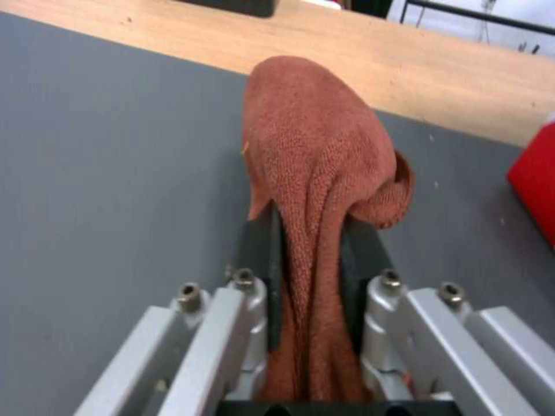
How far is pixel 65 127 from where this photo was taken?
28.3 centimetres

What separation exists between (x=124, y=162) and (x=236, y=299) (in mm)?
238

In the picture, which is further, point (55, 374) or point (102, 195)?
point (102, 195)

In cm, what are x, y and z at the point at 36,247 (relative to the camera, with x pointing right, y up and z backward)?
(-17.8, -2.0, -20.6)

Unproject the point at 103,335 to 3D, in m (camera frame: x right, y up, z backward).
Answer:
(-0.110, -0.058, -0.176)

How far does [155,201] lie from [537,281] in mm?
321

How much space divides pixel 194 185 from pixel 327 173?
173 mm

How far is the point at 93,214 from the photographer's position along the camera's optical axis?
0.23 metres

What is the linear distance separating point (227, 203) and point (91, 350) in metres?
0.12

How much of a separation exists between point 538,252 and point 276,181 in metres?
0.27

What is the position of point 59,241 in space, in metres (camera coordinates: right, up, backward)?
(-0.164, -0.017, -0.211)

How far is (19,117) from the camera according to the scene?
0.935 feet

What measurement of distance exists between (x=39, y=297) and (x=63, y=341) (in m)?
0.04

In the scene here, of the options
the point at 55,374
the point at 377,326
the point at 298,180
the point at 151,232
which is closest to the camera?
the point at 377,326

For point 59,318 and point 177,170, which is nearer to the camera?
point 59,318

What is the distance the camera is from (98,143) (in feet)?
0.90

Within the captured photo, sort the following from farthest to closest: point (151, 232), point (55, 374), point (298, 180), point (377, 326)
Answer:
point (151, 232), point (55, 374), point (298, 180), point (377, 326)

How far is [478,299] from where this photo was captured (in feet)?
0.70

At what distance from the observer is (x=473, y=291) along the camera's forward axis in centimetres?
21.9

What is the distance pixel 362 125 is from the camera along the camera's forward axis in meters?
0.13

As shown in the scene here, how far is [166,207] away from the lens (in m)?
0.24

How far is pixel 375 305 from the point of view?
0.266 ft

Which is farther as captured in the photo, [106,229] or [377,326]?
[106,229]
